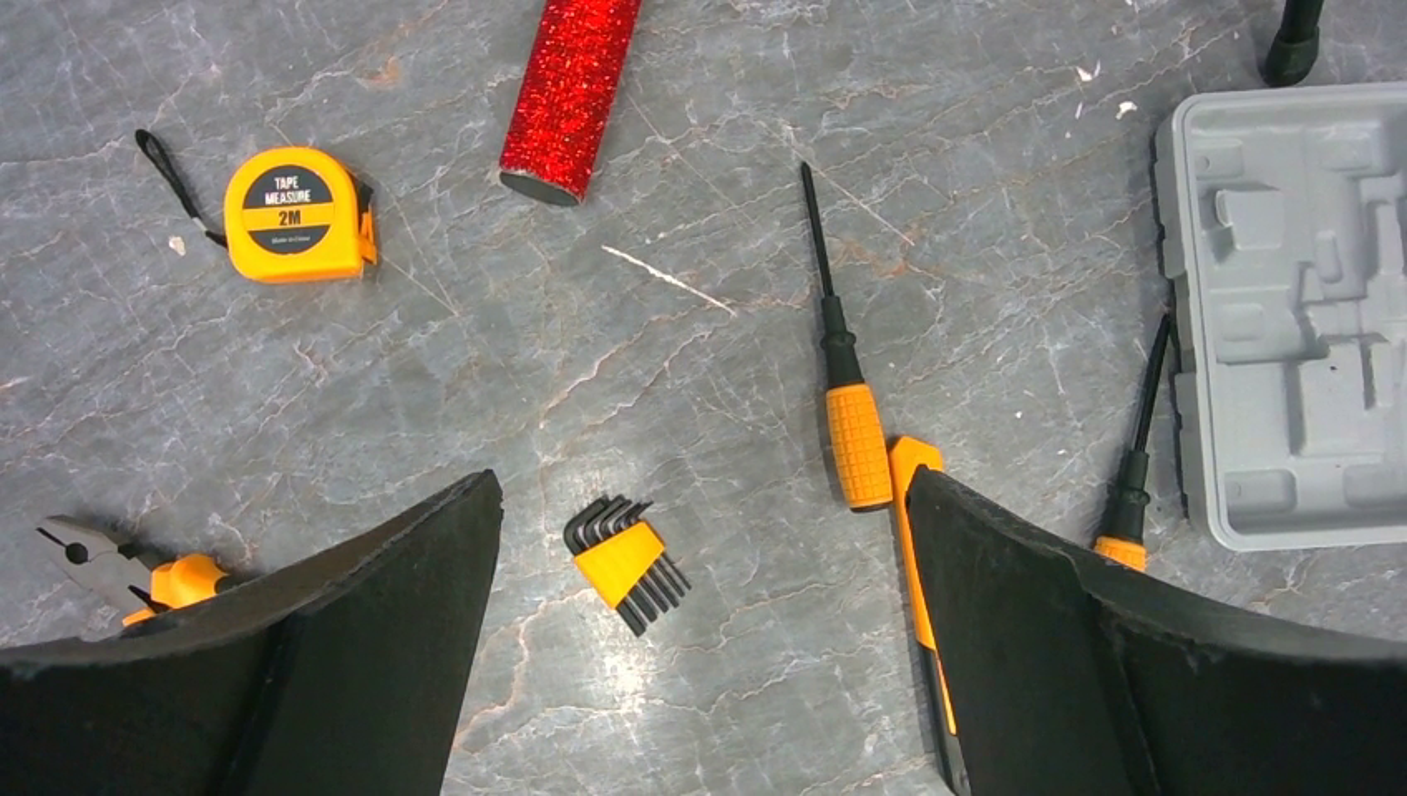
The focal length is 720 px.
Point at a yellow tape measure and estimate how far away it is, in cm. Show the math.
Location: (301, 228)
Endpoints: (249, 277), (261, 153)
Size in the image = √((261 − 249)² + (277 − 153)²) = 125 px
Physical size ≈ 5.5 cm
Depth = focal length × physical size ÷ size in the image = 720 × 5.5 ÷ 125 = 31.7 cm
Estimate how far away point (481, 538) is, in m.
0.136
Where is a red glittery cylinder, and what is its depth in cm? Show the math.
Location: (564, 87)
Endpoints: (522, 80), (610, 106)
Size in the image = √((610 − 522)² + (106 − 80)²) = 92 px
Physical size ≈ 3.8 cm
Depth = focal length × physical size ÷ size in the image = 720 × 3.8 ÷ 92 = 29.7 cm
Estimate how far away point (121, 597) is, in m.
0.310
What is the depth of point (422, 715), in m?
0.107
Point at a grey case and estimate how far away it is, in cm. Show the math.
Location: (1281, 161)
Endpoints: (1280, 90), (1280, 548)
Size in the image = 548 − 90 = 458 px
Physical size ≈ 20.2 cm
Depth = focal length × physical size ÷ size in the image = 720 × 20.2 ÷ 458 = 31.8 cm
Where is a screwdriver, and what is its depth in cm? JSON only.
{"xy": [851, 413], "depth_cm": 31.0}
